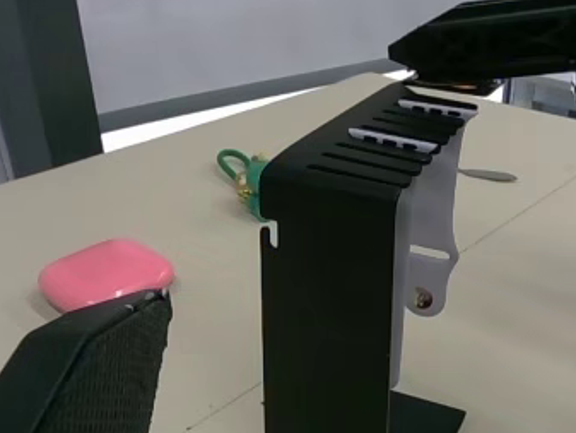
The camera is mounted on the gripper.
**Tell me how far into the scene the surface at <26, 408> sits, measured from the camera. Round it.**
Approximately 7cm.

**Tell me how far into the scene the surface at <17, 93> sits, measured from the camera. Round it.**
Approximately 82cm.

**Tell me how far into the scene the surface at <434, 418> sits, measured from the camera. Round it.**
Approximately 33cm.

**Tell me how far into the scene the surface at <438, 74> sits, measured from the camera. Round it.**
Approximately 25cm.

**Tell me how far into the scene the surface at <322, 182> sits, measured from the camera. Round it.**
Approximately 20cm.

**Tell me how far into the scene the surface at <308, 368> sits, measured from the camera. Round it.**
Approximately 22cm.

